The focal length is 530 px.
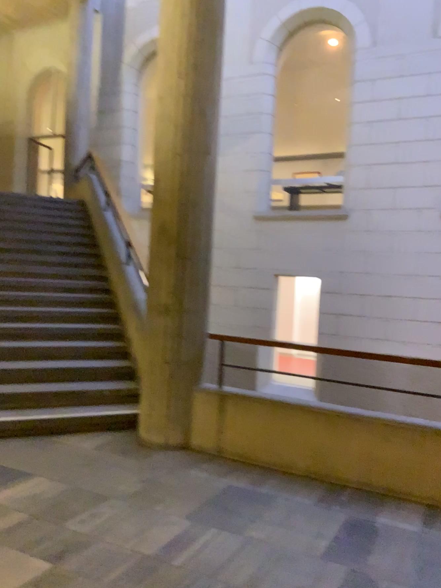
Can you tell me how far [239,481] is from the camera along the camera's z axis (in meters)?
3.63

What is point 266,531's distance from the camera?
9.69 feet

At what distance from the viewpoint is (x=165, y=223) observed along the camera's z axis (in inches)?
165

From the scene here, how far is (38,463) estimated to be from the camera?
3.72 metres

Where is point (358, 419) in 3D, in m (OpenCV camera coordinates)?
(0.96, 0.87, 3.70)

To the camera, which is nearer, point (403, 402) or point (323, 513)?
point (323, 513)

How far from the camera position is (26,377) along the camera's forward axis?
191 inches

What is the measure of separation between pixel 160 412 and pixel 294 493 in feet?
4.27

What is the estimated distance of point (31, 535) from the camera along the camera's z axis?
2.75m

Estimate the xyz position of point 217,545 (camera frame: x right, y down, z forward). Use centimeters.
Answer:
(-2, 130, 277)

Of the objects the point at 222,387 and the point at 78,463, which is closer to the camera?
the point at 78,463

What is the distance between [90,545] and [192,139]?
299 centimetres

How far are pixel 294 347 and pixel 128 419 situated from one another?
170cm

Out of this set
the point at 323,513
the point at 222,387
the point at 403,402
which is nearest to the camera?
the point at 323,513

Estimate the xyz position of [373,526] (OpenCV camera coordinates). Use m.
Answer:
(0.88, 1.33, 3.06)

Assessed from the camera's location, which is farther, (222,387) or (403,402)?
(222,387)

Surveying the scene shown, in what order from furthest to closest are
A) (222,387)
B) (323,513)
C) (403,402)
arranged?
(222,387), (403,402), (323,513)

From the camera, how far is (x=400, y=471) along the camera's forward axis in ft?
11.6

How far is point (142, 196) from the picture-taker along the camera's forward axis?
4350 mm

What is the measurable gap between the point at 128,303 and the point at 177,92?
1790 mm

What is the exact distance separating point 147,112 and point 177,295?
152 centimetres

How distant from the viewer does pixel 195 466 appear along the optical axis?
3866 millimetres

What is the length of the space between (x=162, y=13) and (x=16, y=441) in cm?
358
